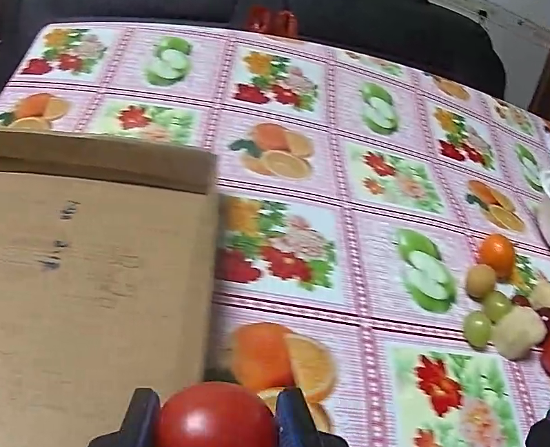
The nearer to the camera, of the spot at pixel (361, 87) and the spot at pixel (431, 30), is the spot at pixel (361, 87).
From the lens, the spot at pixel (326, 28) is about 135.5 cm away.
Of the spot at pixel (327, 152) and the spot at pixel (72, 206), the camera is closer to the spot at pixel (72, 206).
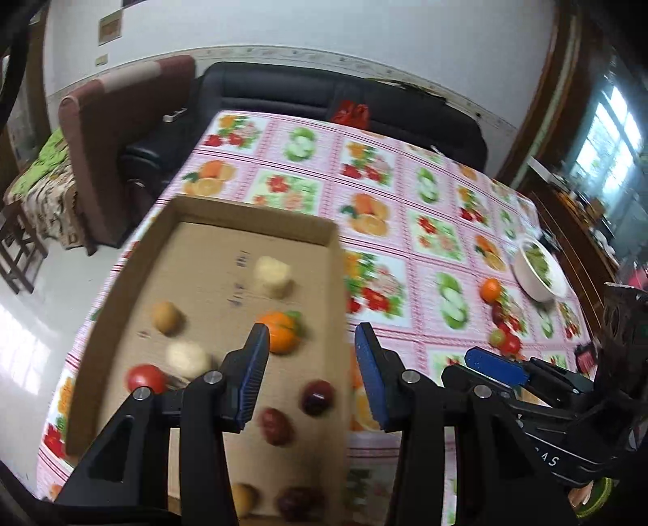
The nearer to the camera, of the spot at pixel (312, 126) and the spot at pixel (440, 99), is the spot at pixel (312, 126).
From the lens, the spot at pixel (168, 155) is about 93.5 cm away.
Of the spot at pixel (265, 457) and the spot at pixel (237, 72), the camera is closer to the spot at pixel (265, 457).
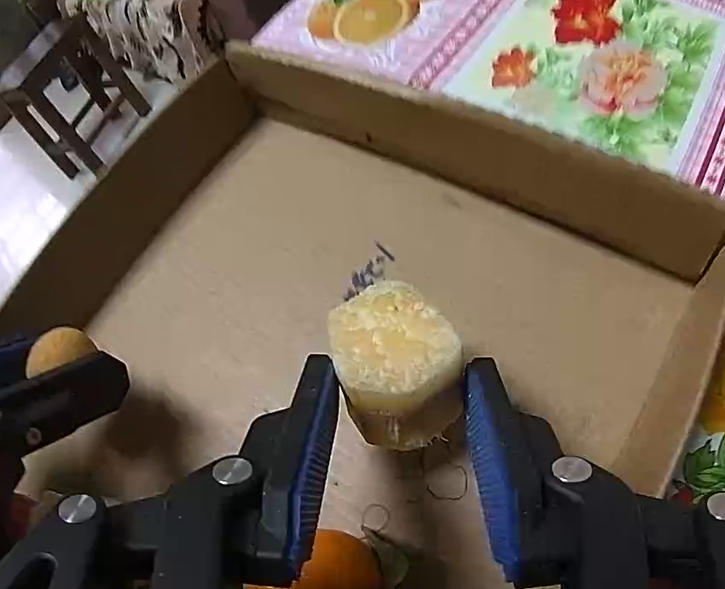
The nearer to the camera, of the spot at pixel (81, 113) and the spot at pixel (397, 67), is the spot at pixel (397, 67).
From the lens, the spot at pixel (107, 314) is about 20.0 cm away.
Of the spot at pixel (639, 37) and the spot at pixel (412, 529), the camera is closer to the spot at pixel (412, 529).
